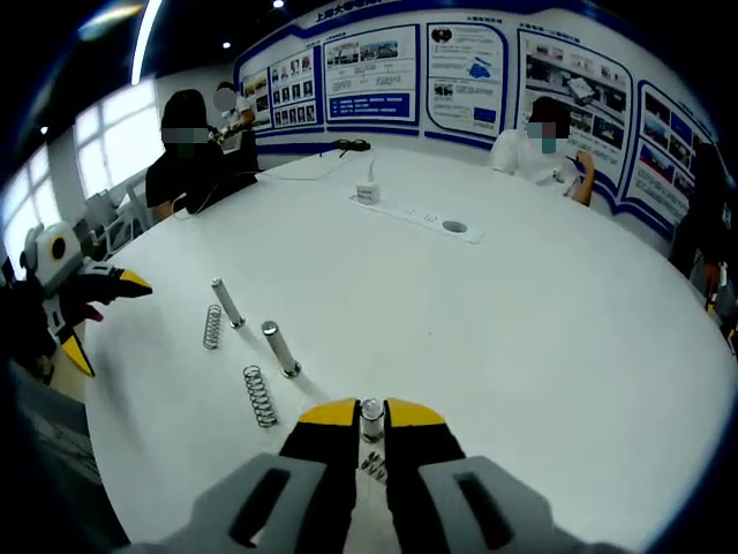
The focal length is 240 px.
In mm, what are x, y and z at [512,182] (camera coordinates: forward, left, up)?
(630, -443, 325)

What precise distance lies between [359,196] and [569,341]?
0.400m

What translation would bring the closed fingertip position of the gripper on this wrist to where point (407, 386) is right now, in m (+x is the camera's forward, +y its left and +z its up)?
(0.051, -0.023, -0.016)

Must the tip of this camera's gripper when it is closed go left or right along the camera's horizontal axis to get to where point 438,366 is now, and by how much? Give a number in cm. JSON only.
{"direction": "right", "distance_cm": 5.0}

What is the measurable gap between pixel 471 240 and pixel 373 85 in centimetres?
236.5

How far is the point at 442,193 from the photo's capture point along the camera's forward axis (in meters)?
0.496

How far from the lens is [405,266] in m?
0.292

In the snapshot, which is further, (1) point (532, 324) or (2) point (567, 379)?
(1) point (532, 324)

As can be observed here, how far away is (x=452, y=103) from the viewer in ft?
4.956

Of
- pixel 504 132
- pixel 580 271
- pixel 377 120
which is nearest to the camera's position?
pixel 580 271

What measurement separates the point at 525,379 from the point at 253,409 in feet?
0.748

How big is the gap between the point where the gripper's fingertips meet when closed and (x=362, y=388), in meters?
0.054

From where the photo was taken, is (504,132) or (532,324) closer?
(532,324)

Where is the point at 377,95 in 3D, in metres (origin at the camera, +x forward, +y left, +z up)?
(1.825, -0.044, 1.837)

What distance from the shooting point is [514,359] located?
18.7cm

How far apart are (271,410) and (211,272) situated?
232 millimetres

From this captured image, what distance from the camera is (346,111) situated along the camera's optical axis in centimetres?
213.0

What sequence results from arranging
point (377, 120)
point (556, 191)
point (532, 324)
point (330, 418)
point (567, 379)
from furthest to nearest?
point (377, 120), point (556, 191), point (532, 324), point (567, 379), point (330, 418)

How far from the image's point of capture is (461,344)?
204mm

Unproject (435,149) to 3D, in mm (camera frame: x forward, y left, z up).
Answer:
(1891, -559, 1219)

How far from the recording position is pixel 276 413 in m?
0.155

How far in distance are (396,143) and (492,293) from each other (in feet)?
7.562

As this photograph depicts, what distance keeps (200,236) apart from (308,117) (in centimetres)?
293.2

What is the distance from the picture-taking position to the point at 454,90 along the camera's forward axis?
4.663 feet

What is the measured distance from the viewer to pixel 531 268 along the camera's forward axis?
29.0 centimetres

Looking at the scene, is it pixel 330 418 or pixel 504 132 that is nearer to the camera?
pixel 330 418

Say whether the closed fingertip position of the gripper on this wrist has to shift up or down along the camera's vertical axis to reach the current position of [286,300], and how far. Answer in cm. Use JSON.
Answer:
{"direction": "up", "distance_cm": 4.5}
